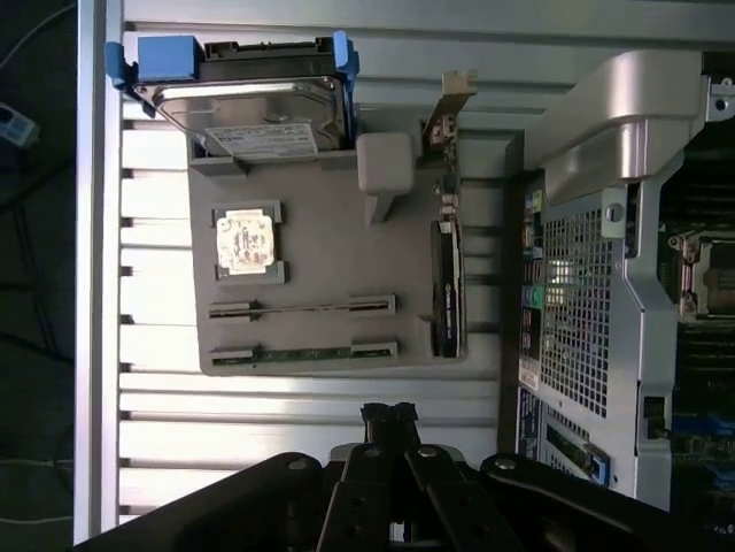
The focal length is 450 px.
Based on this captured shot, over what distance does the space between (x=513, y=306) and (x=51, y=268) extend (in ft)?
4.165

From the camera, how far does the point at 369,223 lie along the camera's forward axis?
359mm

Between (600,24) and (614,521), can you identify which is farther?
(600,24)

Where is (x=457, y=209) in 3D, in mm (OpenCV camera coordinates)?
(59, -47, 294)

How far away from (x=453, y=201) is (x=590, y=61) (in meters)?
0.202

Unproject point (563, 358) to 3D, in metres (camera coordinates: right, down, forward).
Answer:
(0.125, 0.048, 0.285)

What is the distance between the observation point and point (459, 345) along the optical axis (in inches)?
11.68

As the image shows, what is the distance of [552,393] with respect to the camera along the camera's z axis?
0.296m

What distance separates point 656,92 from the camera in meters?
0.203

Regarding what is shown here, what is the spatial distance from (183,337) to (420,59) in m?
0.302

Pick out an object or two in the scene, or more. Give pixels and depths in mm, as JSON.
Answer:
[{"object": "grey plastic tray", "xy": [327, 252], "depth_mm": 362}, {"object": "outer ram", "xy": [304, 352], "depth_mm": 360}, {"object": "inner ram", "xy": [304, 308], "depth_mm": 345}]

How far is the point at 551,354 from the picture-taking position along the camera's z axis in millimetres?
300

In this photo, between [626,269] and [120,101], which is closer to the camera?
[626,269]

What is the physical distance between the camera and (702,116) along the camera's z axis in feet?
0.675

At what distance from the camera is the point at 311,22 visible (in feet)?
1.209

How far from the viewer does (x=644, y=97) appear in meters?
0.204

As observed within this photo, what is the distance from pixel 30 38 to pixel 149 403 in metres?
1.344
